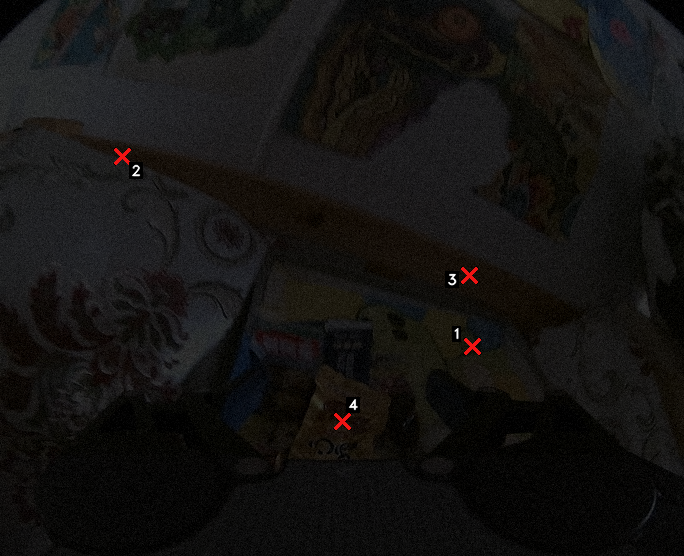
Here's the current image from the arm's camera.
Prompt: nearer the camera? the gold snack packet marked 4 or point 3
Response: gold snack packet marked 4

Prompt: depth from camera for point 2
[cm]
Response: 28.7

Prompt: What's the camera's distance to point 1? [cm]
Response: 39.5

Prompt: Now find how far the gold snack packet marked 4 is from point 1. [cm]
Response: 25.8

